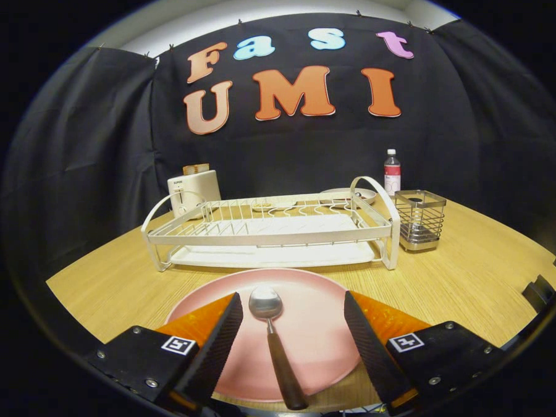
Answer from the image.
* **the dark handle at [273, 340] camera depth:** 15.0 cm
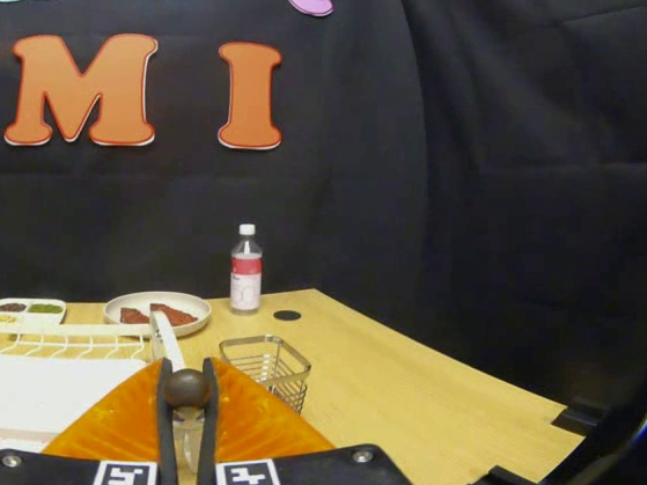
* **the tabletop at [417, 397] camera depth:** 41.3 cm
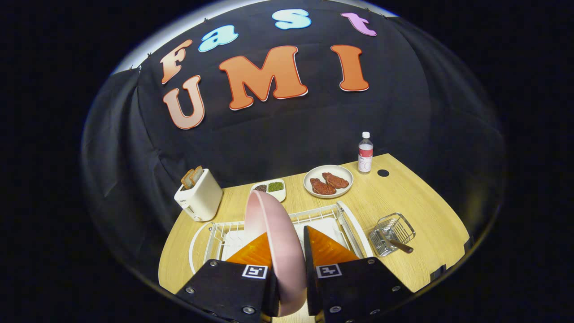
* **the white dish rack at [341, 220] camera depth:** 36.3 cm
